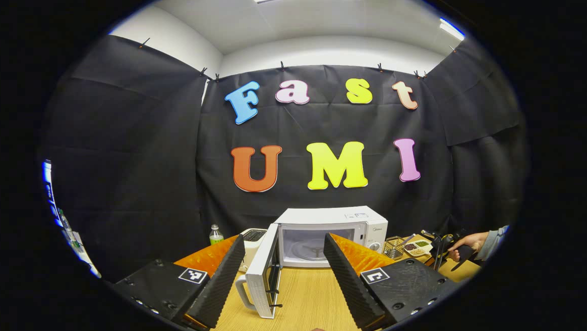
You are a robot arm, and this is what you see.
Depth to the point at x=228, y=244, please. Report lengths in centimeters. The point at x=228, y=244 sits about 11.4 centimeters away.
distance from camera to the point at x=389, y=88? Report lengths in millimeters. 888 millimeters or so.
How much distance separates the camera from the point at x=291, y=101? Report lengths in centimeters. Depth: 94.4 centimeters.
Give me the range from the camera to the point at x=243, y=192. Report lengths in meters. Around 0.869 meters.
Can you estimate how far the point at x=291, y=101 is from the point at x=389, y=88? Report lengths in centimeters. About 72.8 centimeters apart.
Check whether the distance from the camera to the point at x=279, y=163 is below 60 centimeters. no
